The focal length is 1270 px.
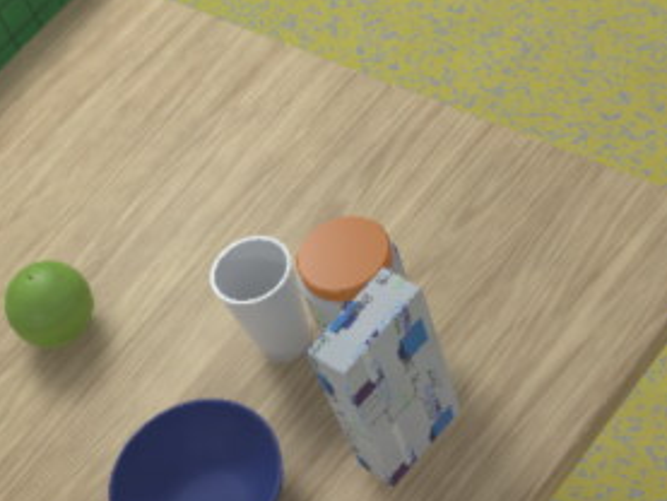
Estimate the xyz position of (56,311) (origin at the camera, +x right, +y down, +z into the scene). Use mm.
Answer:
(-256, 56, 1156)

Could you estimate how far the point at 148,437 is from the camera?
1.070m

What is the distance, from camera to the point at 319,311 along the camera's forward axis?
3.312 ft

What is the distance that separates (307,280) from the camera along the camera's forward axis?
0.993 meters

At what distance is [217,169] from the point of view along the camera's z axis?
1302mm

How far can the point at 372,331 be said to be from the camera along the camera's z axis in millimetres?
915

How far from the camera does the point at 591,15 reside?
217.5cm

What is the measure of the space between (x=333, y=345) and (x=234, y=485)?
21.2 centimetres

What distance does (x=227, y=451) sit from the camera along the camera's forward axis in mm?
1078

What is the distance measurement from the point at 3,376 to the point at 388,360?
0.450 m

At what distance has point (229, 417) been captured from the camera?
1070 mm

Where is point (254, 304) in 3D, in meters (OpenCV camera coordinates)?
(-0.067, 0.045, 1.049)
